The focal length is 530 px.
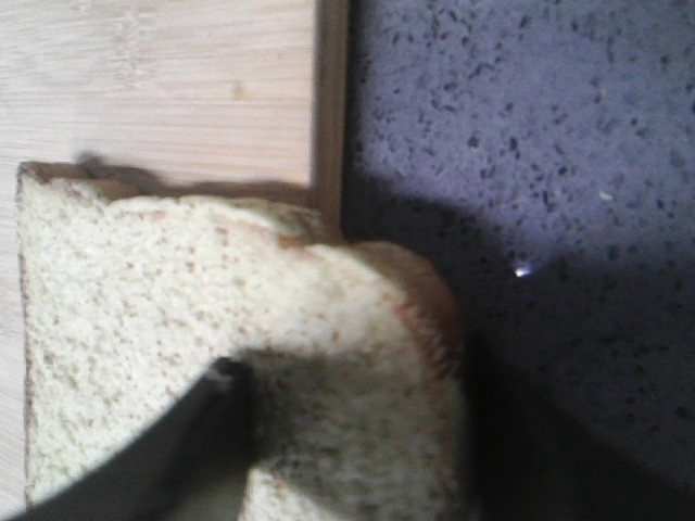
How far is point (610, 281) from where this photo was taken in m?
0.12

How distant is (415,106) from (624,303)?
0.07 metres

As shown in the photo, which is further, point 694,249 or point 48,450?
point 48,450

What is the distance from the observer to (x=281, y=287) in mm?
116

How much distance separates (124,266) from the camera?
0.472 feet

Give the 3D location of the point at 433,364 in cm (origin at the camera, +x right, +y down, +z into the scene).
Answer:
(1.6, 2.1, 9.8)

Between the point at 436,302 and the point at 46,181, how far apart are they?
4.73 inches

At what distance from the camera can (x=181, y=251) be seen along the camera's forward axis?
131 mm

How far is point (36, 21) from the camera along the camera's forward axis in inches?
6.86

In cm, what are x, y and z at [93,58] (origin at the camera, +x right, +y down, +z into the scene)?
(-7.6, -5.8, 16.4)

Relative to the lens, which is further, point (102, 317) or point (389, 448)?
point (102, 317)

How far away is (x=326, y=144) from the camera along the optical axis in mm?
135

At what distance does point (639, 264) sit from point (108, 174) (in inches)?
5.87

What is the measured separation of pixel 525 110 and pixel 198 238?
8.2cm

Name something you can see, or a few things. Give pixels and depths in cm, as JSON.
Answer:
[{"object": "bread", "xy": [131, 282], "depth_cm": 14.3}]

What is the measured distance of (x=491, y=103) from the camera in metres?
0.13

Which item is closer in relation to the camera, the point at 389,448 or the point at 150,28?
the point at 389,448

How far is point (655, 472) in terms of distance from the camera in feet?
0.39
